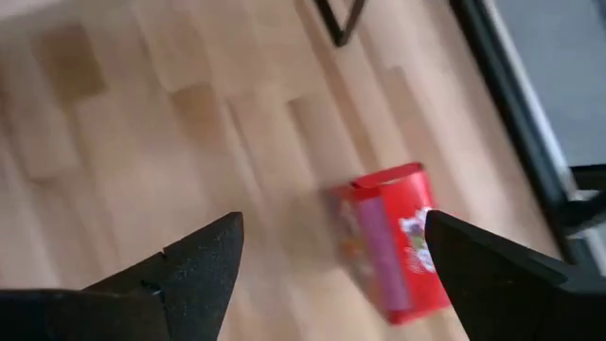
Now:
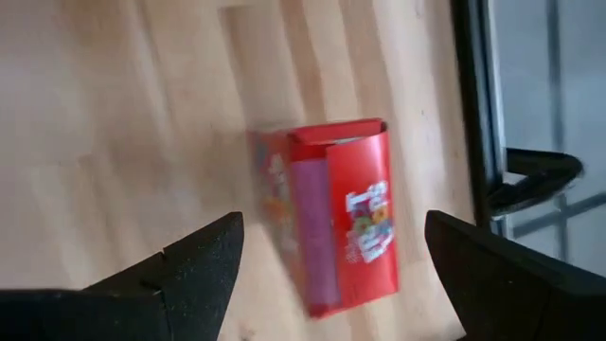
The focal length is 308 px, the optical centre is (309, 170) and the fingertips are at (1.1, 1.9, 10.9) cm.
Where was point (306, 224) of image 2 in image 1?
[373, 247]
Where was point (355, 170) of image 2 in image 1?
[404, 200]
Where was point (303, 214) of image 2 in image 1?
[370, 240]
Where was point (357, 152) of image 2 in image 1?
[402, 186]
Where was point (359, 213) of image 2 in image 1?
[413, 233]
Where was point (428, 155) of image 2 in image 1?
[482, 184]
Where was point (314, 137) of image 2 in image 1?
[370, 182]
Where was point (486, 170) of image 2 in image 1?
[547, 191]
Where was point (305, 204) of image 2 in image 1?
[371, 232]
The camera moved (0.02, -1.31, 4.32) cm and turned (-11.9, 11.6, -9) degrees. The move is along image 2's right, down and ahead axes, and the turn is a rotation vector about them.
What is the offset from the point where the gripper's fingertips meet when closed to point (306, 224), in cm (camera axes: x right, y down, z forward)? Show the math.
In image 1: (373, 247)
Lens distortion: small
Corrected for the turn = (373, 247) rotated by (11.9, -11.6, 9) degrees = (302, 185)
Parallax in y = 185 − 224 = -39 px
Pixels from centre = 185 − 170 = 15 px
Depth = (focal length × move down − pixels from centre × move ahead) / parallax = (308 × (-1.31) − 15 × 4.32) / (-39) = (-403.48 − 64.8) / (-39) = -468.28 / (-39) = 12.0 cm
Right of the camera = (x − centre x) × depth / focal length = (306 − 309) × 12.0 / 308 = -0.1 cm
Down from the camera = (y − centre y) × depth / focal length = (224 − 170) × 12.0 / 308 = 2.1 cm
From the fingertips = (right, down, depth) − fingertips = (-0.1, 2.1, 12.0) − (1.1, 1.9, 10.9) = (-1.2, 0.2, 1.1) cm
Between the fingers? maybe
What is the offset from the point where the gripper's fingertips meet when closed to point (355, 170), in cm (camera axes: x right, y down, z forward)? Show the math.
In image 1: (404, 200)
Lens distortion: small
Corrected for the turn = (404, 200) rotated by (11.9, -11.6, 9) degrees = (338, 145)
Parallax in y = 145 − 170 = -25 px
Pixels from centre = 145 − 170 = -25 px
Depth = (focal length × move down − pixels from centre × move ahead) / parallax = (308 × (-1.31) − (-25) × 4.32) / (-25) = (-403.48 − (-108)) / (-25) = -295.48 / (-25) = 11.8 cm
Right of the camera = (x − centre x) × depth / focal length = (355 − 309) × 11.8 / 308 = 1.8 cm
Down from the camera = (y − centre y) × depth / focal length = (170 − 170) × 11.8 / 308 = 0.0 cm
From the fingertips = (right, down, depth) − fingertips = (1.8, 0.0, 11.8) − (1.1, 1.9, 10.9) = (0.7, -1.9, 0.9) cm
Between the fingers? maybe
